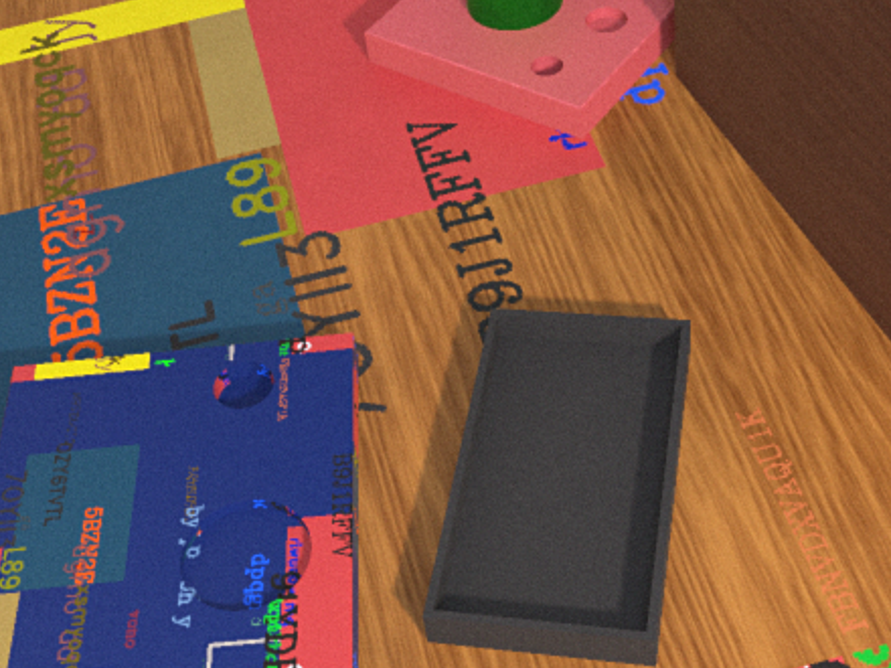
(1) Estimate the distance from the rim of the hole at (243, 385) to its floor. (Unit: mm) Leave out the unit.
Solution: 5
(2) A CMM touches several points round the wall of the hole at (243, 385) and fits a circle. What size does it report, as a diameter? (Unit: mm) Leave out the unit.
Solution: 16
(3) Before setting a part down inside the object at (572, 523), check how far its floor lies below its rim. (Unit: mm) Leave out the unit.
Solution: 8
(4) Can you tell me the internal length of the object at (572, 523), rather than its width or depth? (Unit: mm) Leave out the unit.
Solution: 91
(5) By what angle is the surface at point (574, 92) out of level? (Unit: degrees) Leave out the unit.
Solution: 1
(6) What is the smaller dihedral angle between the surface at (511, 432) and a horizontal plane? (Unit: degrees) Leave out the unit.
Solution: 0
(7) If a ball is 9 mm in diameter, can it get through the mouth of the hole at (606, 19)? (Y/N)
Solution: Y
